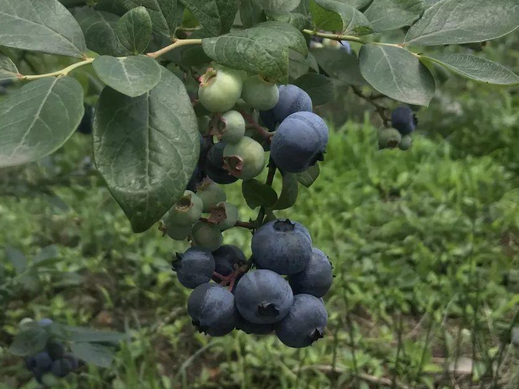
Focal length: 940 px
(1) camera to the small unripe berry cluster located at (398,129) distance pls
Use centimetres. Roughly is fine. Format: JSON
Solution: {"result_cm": 40}
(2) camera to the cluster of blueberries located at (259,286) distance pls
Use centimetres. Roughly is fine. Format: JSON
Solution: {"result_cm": 28}
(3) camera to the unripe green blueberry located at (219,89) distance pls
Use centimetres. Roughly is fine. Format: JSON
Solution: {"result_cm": 26}
